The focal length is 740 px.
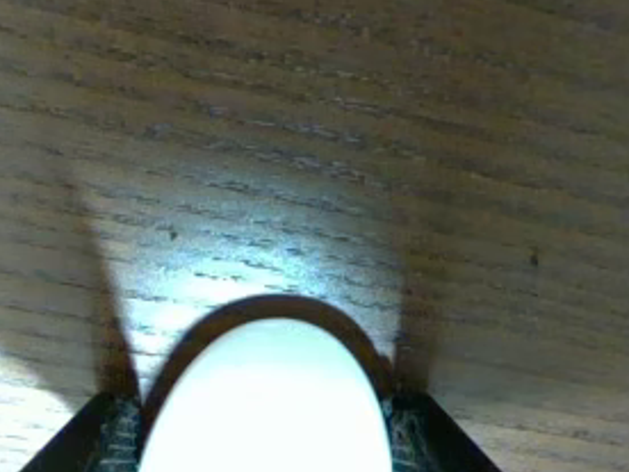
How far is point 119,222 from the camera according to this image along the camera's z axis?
0.262 feet

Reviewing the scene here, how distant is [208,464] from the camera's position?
0.293 feet

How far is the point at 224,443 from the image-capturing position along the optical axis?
0.290 ft

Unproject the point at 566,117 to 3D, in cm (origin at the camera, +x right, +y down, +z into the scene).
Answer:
(2.5, -1.2, 7.6)

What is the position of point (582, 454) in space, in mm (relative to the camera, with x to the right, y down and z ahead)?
(36, 29, 107)

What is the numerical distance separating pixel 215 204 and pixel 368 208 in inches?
0.65

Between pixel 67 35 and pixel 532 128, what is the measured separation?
1.85 inches

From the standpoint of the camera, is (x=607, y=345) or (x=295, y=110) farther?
(x=607, y=345)

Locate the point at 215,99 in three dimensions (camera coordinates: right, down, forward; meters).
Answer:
(-0.010, -0.014, 0.072)

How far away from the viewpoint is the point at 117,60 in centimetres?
6.9

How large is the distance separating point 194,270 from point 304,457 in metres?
0.026

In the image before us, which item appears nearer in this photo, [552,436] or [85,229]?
[85,229]

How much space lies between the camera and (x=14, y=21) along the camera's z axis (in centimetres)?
6.6

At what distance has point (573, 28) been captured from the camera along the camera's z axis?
71 mm

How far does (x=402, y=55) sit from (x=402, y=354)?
0.128 ft

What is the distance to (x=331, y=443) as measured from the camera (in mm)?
90

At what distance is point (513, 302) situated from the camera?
0.090 metres

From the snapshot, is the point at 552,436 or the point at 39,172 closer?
the point at 39,172

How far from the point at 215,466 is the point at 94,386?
19 millimetres

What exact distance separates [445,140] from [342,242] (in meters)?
0.016

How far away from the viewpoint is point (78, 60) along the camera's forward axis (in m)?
0.069
